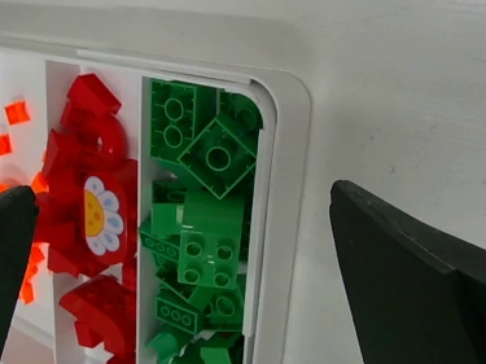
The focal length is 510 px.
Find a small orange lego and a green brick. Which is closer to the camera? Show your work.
Small orange lego: at (17, 110), depth ≈ 39.0 cm
Green brick: at (218, 157), depth ≈ 27.4 cm
Comparison: 27.4 < 39.0
Answer: green brick
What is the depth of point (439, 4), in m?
0.240
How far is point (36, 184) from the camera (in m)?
0.382
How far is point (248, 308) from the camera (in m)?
0.271
